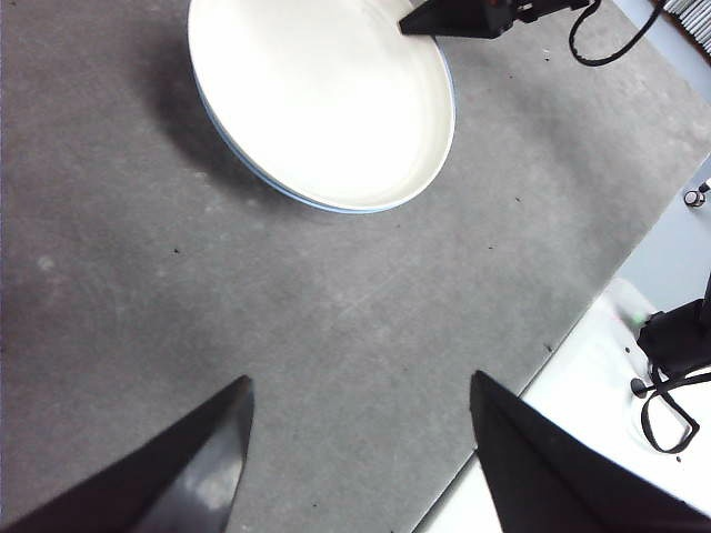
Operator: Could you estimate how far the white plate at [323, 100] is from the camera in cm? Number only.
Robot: 42.3
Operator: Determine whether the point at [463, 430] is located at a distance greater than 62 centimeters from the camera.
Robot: No.
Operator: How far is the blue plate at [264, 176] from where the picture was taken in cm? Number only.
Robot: 35.7
